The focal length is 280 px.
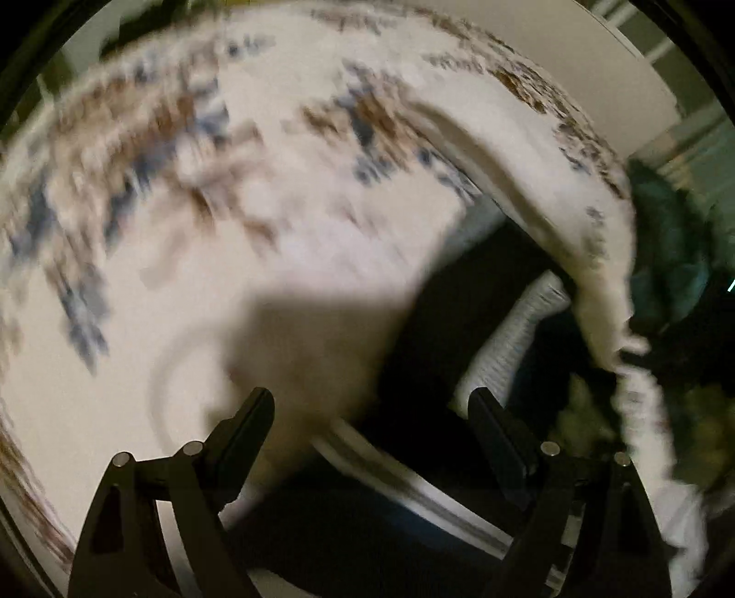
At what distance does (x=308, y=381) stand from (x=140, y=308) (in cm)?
11.8

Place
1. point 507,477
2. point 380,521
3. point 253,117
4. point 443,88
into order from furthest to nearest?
point 443,88
point 253,117
point 380,521
point 507,477

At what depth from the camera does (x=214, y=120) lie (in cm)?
18.0

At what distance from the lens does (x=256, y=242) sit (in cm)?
16.8

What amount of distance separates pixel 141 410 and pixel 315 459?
0.364 ft

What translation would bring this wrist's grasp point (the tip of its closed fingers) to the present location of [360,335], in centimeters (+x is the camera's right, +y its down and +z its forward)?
(-0.4, -1.9, 4.5)

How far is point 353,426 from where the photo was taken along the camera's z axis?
0.157 metres

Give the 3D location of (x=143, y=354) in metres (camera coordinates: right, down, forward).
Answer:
(-0.135, 0.027, 0.128)

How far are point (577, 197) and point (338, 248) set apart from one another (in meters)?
0.273

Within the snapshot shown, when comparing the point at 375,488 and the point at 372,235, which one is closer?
the point at 375,488

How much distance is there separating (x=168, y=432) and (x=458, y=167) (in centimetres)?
33.0

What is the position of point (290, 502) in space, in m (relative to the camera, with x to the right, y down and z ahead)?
(-0.044, 0.109, 0.128)

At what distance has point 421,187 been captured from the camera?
0.742 ft

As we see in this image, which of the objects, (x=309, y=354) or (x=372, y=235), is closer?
(x=309, y=354)

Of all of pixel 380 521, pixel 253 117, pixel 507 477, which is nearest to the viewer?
pixel 507 477

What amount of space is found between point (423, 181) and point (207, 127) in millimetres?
201

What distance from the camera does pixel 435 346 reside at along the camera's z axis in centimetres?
17.9

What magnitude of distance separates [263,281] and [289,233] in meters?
0.037

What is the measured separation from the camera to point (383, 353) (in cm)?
17.7

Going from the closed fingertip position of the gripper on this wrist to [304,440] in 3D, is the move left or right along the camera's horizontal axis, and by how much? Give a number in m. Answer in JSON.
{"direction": "left", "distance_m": 0.037}

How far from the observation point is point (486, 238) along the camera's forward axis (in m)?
0.221

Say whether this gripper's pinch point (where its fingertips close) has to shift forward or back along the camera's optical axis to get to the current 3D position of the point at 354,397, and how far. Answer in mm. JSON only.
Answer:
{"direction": "forward", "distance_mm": 33}

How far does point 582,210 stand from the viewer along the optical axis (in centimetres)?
23.4

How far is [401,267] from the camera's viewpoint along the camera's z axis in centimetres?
19.7

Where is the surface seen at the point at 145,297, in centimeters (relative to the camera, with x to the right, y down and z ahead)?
(-13.9, -0.8, 13.6)

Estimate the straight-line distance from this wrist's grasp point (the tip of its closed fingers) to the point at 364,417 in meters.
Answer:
0.043

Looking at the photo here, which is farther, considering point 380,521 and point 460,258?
point 460,258
